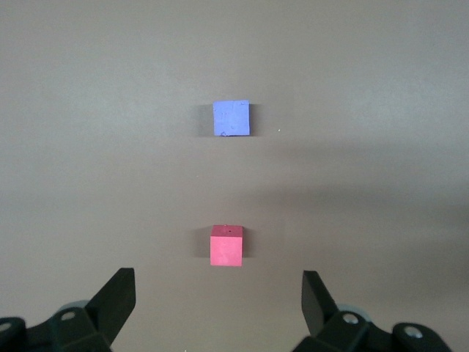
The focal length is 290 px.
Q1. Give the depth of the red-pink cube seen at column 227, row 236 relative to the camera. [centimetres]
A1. Approximately 53.4 cm.

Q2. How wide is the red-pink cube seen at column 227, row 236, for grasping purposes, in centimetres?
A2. Maybe 5.9 cm.

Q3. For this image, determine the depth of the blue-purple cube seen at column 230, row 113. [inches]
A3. Approximately 19.2 in.

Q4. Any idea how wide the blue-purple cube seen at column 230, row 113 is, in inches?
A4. The blue-purple cube seen at column 230, row 113: about 2.3 in.

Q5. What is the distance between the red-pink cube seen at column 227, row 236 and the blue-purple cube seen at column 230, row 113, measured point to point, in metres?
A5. Approximately 0.225 m.

